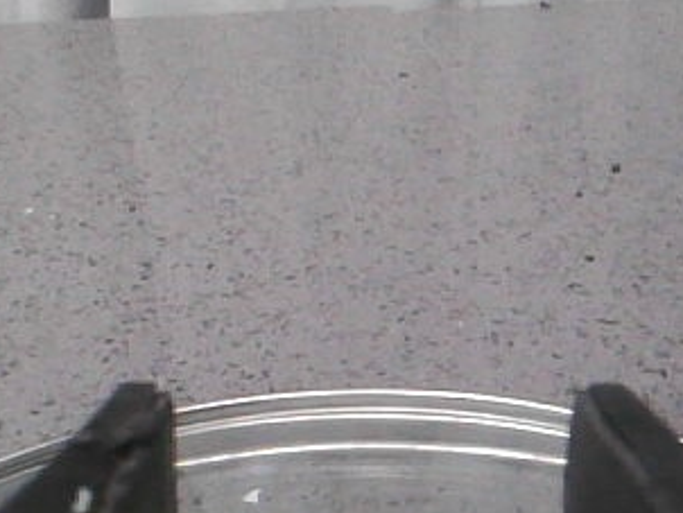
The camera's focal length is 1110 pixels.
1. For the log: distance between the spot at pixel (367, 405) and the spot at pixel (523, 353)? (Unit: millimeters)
Around 43 millimetres.
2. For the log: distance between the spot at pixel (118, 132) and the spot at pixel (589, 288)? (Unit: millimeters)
Around 179 millimetres.
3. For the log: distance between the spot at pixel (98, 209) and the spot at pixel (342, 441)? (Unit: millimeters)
Around 133 millimetres.
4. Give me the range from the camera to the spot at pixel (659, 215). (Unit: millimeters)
Around 330 millimetres.
